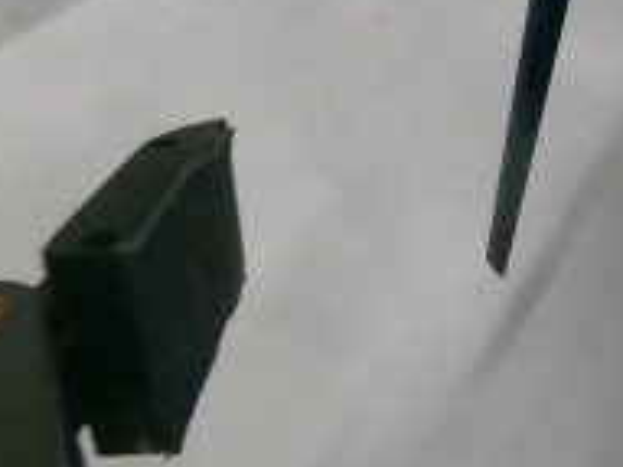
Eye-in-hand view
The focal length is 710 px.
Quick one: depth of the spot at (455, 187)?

23.0 centimetres

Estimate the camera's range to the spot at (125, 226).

8.5 centimetres

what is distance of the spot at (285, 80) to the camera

25.0 centimetres

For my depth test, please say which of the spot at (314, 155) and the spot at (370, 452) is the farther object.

the spot at (314, 155)

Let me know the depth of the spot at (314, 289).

20.3 centimetres

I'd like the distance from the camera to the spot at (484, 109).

25.4 centimetres

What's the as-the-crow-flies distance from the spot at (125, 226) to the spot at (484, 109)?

19.5 centimetres

